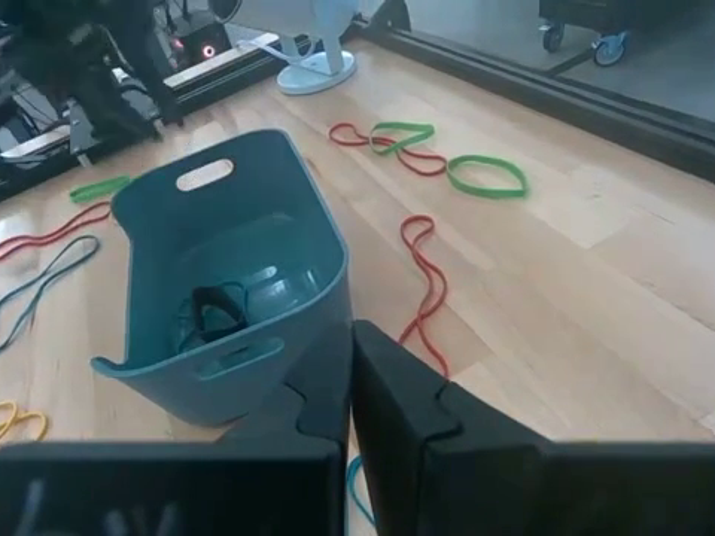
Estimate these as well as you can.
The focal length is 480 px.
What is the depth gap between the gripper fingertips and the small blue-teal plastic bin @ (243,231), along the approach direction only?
The axial distance from the jaws to the small blue-teal plastic bin @ (243,231) is 30 cm.
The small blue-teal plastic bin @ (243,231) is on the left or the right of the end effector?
Measured against the claw, the small blue-teal plastic bin @ (243,231) lies left.
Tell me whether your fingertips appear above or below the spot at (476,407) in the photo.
In the photo, the fingertips are above the spot at (476,407).
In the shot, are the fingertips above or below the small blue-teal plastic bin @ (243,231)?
In the shot, the fingertips are below the small blue-teal plastic bin @ (243,231).
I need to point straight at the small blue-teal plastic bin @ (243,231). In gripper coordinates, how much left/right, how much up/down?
In the tool frame, pointing the fingers straight at the small blue-teal plastic bin @ (243,231) calls for a shift of 7 cm left and 6 cm down.
